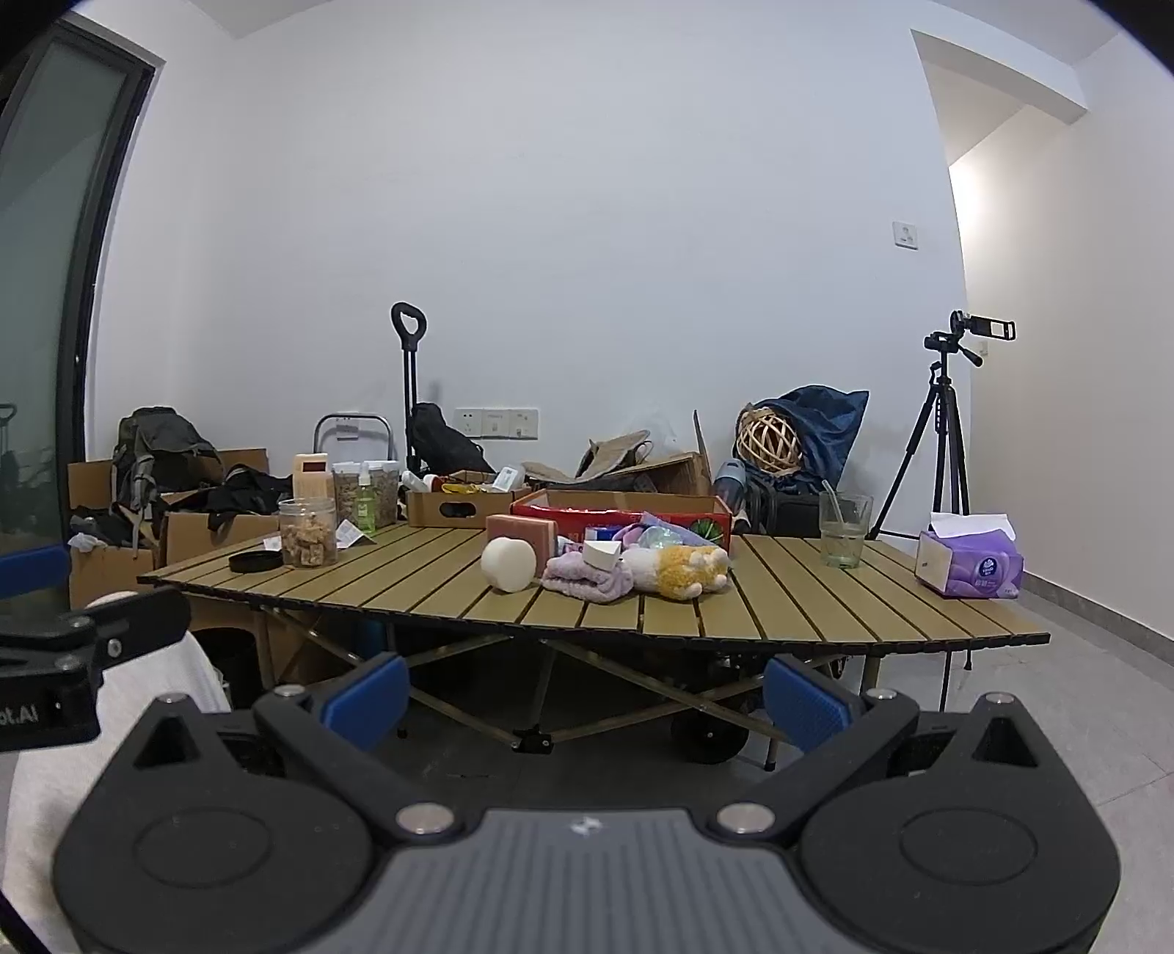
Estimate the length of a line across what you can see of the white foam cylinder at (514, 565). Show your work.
Physical size: about 6.3 cm
Edge pixels: (480, 565), (536, 565)
Size in pixels = 536 - 480 = 56 px
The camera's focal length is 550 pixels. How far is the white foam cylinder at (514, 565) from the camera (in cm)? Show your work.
Distance = focal length * physical size / size in pixels = 550 * 6.3 / 56 = 61.9 cm
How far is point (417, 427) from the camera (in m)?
1.375
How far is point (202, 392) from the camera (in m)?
1.658
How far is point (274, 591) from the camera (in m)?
0.579
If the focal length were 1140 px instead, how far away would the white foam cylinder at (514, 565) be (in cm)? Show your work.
Distance = focal length * physical size / size in pixels = 1140 * 6.3 / 56 = 128.2 cm
